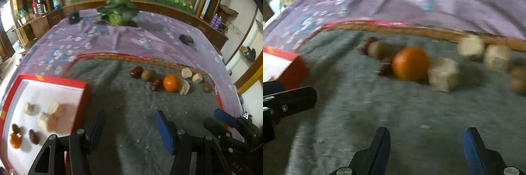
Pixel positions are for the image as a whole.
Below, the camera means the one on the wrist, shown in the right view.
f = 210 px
Prompt: Find the true width of the pale chunk near (444, 75).
Response: 29 millimetres.

Prompt: i need the depth for the pale chunk near (444, 75)
Response: 184 millimetres.

